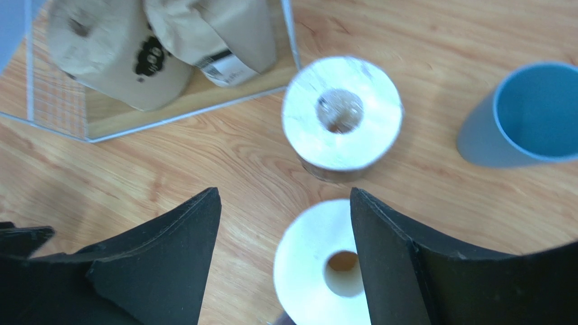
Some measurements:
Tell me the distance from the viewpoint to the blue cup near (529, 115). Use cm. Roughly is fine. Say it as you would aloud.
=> twenty-eight centimetres
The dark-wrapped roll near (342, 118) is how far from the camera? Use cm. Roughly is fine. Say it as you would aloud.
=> twenty-four centimetres
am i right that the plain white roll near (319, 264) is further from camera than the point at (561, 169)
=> no
